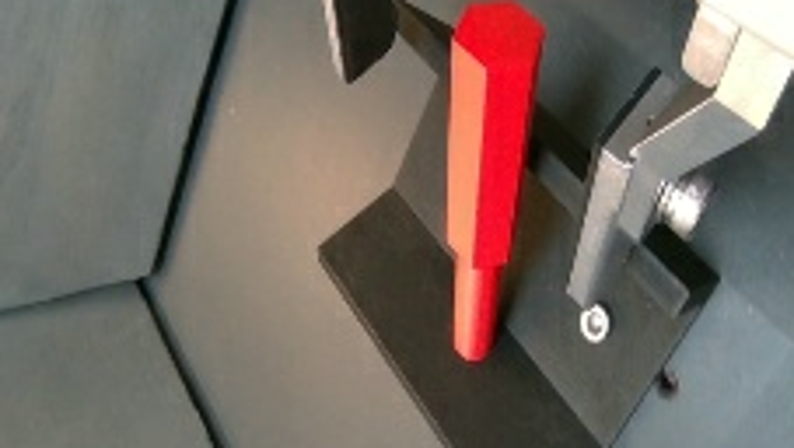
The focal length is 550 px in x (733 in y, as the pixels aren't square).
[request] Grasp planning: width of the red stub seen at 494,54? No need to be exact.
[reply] 0.02 meters.
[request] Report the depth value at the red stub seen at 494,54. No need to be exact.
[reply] 0.12 meters.
